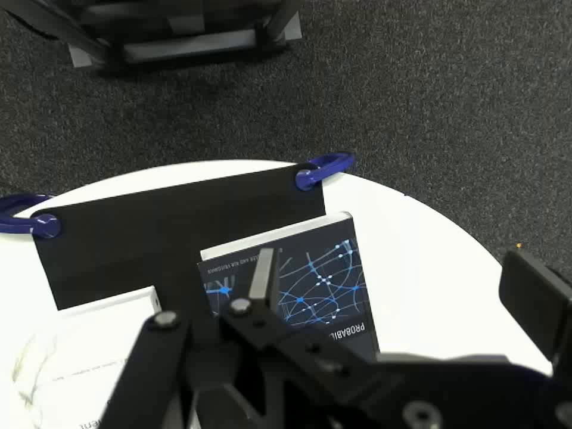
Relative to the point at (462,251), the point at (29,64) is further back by 0.50 m.
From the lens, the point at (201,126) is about 1.23 m away.
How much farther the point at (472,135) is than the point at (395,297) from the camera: 0.75 m.
